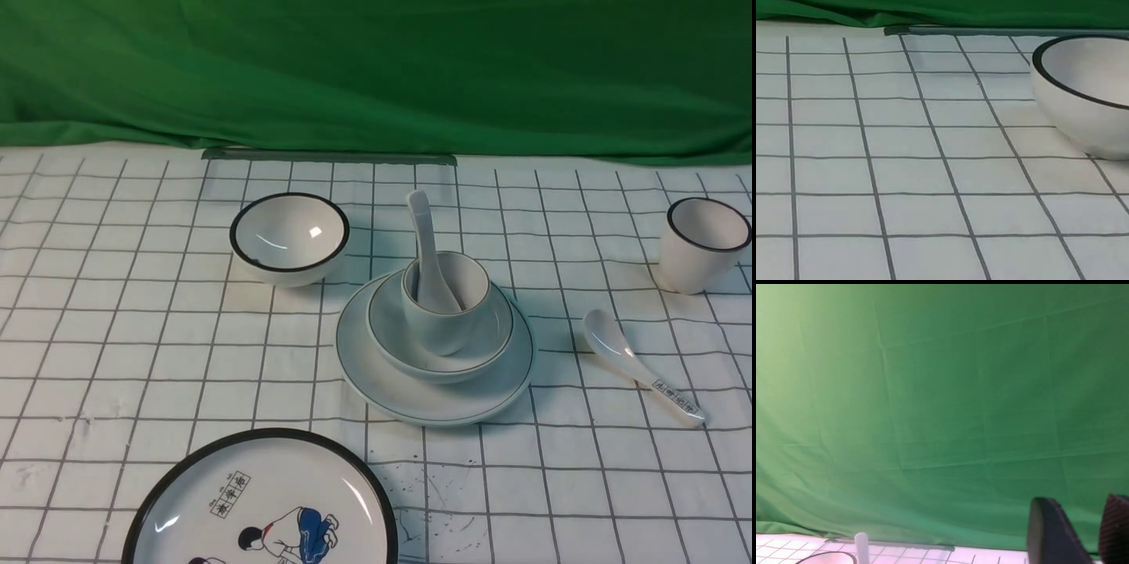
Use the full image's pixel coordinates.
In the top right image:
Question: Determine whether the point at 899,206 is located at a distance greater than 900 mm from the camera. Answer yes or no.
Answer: No

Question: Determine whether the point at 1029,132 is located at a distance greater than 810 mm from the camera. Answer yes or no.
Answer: No

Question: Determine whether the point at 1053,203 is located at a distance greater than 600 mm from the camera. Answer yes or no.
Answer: No

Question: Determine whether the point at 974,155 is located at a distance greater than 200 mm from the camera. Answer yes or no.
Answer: Yes

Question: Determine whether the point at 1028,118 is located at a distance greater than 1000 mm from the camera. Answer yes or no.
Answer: No

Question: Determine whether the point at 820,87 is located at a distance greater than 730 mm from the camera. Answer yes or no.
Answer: No

